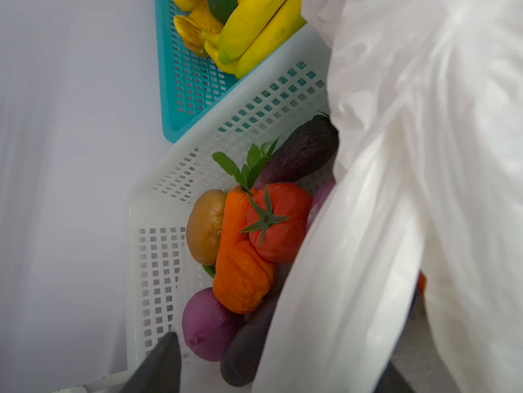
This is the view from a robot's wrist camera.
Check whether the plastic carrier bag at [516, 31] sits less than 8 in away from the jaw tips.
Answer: Yes.
